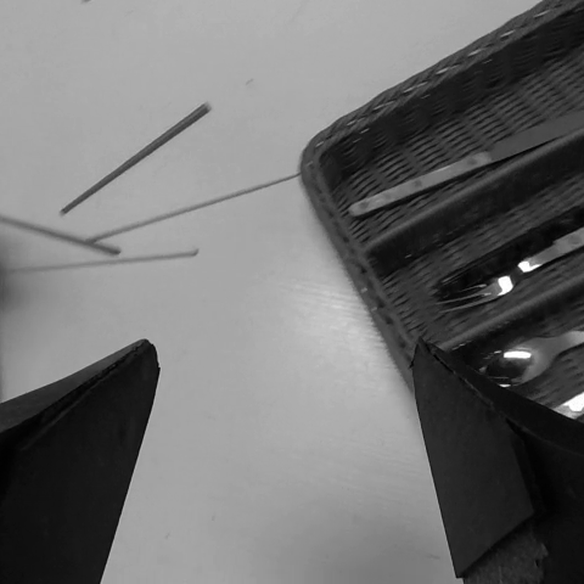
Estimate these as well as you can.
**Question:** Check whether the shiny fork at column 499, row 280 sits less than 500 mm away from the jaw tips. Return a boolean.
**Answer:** true

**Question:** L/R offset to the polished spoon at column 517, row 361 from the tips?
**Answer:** Looks like 154 mm right.

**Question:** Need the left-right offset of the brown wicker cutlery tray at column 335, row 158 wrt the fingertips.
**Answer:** 29 mm right.

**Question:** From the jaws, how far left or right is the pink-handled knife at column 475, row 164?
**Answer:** 140 mm right, approximately.

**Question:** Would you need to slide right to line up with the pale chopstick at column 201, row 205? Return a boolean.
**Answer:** false

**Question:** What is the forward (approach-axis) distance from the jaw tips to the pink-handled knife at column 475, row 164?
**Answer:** 241 mm along the approach axis.

